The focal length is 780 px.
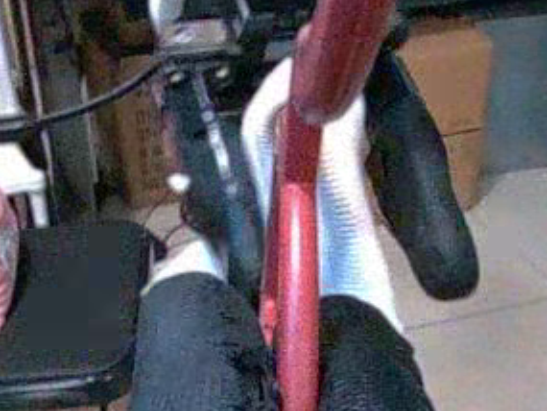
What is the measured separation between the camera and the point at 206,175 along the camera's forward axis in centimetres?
19.7

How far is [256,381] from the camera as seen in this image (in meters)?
0.071

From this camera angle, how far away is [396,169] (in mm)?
222

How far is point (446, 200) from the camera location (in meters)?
0.216

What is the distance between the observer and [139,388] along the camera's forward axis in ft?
0.238

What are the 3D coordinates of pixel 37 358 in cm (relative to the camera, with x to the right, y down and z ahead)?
(-28.5, 18.5, 91.1)

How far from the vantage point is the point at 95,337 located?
3.065 ft

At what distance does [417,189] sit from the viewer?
21.7cm

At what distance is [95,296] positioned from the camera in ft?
3.244

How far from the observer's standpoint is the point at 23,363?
2.967 ft

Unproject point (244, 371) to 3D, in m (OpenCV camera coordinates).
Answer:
(-0.003, 0.016, 0.072)
